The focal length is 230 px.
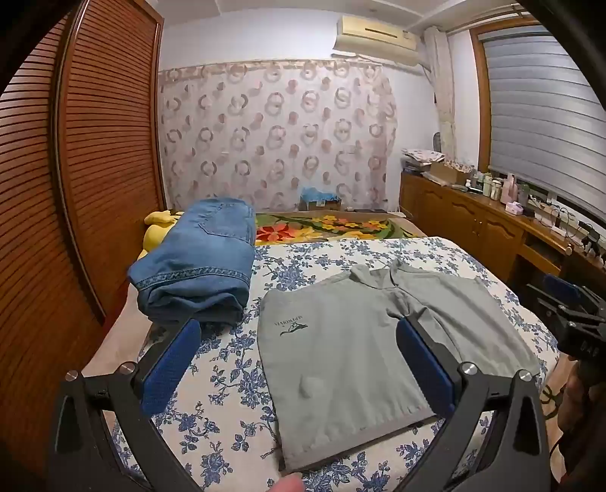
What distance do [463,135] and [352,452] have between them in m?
2.379

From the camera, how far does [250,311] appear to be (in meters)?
0.331

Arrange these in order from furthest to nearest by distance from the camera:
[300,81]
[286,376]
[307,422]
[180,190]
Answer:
[180,190] > [300,81] > [286,376] > [307,422]

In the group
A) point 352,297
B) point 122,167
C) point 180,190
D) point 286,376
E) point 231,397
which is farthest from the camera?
point 180,190

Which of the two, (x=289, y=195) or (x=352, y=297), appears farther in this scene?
(x=289, y=195)

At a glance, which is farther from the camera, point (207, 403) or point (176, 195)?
point (176, 195)

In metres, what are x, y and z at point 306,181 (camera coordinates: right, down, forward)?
(0.086, -0.679, 2.074)

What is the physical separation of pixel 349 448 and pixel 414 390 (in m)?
0.100

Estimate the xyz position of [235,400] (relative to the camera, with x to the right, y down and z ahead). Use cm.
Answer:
(-6.4, 15.0, 20.3)

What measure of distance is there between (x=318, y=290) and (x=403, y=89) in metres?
2.378

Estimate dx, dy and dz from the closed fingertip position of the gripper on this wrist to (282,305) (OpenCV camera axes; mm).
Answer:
(-21, 40, 208)

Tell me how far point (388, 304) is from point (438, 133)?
2317mm

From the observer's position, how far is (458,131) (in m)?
1.572

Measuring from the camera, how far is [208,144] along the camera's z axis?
5.944ft

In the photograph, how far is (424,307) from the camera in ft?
0.989

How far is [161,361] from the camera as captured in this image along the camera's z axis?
6.9 centimetres

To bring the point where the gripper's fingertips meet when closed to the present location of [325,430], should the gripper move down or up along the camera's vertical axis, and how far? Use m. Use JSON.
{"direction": "down", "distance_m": 0.130}

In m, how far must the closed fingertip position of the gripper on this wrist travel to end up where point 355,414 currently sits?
0.147

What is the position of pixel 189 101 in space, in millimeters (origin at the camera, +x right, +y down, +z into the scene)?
(-954, -1372, 1594)

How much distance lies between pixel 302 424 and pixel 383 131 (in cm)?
230.5

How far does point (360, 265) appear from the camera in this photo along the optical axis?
0.424 meters

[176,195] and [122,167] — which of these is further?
[176,195]

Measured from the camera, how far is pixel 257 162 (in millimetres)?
1951

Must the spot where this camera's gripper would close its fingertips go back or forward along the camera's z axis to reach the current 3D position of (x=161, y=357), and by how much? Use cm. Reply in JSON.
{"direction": "back", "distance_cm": 5.9}

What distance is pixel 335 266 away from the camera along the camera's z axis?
439 mm

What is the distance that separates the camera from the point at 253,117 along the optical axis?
175.8 centimetres

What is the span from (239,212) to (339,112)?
1887 millimetres
